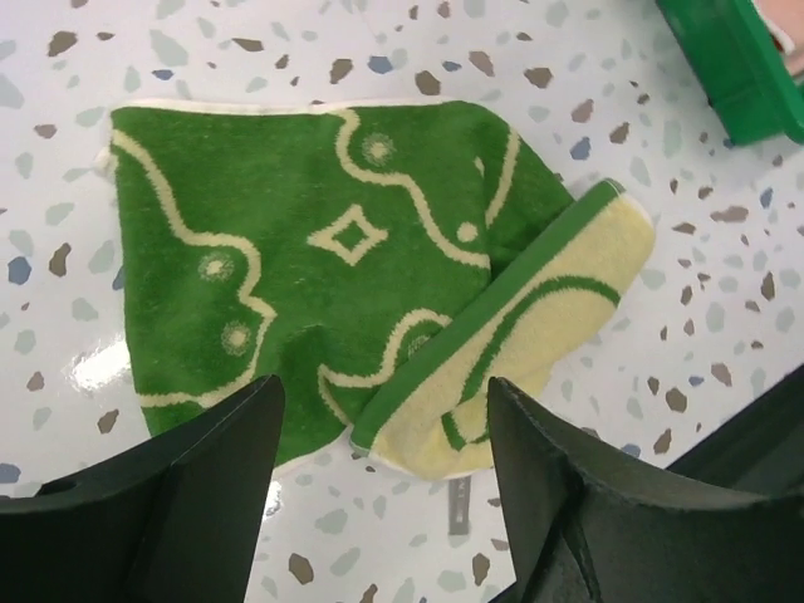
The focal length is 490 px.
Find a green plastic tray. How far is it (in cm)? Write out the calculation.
Location: (724, 38)
Opposite edges: (704, 86), (774, 46)
Size in the image = √((774 - 704)² + (86 - 46)²) = 81 px
True size ≈ 5.4 cm
Distance from the camera = focal length × true size / size in the image = 490 × 5.4 / 81 = 32.7 cm
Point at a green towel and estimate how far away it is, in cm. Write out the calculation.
Location: (386, 256)
Opposite edges: (126, 288), (624, 290)
Size in the image = √((624 - 126)² + (290 - 288)²) = 498 px
True size ≈ 29.2 cm
Distance from the camera = focal length × true size / size in the image = 490 × 29.2 / 498 = 28.7 cm
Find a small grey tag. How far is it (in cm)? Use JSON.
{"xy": [459, 486], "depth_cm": 31.4}
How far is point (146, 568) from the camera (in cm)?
7.0
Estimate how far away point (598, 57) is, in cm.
33.7
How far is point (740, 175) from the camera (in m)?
0.353
